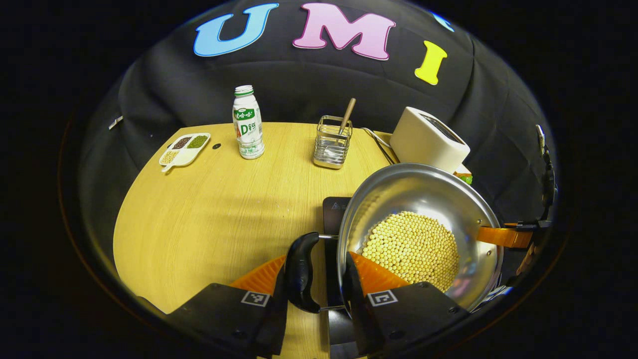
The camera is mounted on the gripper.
<question>If I'm looking through this camera, how far away is the spot at (x=293, y=282), in centimeters?</question>
<answer>9.4 cm</answer>
<question>Could you estimate how far the spot at (x=245, y=100) is from the camera, in centimeters?</question>
<answer>26.4 cm</answer>
<question>How far away from the viewer does the spot at (x=391, y=99) sit, in centimeters?</question>
<answer>52.4 cm</answer>
<question>closer one? the spot at (x=234, y=83) / the table at (x=210, y=219)</question>
<answer>The table at (x=210, y=219)</answer>
<question>Find out if the spot at (x=265, y=102) is farther than 30 cm from the camera
Write 1 for yes and 0 for no.</question>
<answer>1</answer>
<question>camera to the spot at (x=392, y=161) distance pls
(Unit: centimeters)</question>
<answer>41.0 cm</answer>
<question>The spot at (x=293, y=282) to the table at (x=210, y=219), how far, in centimeters?</question>
<answer>25.1 cm</answer>
<question>How far is the spot at (x=375, y=199) from me, looking through this camera, in centimeters?</question>
<answer>19.1 cm</answer>
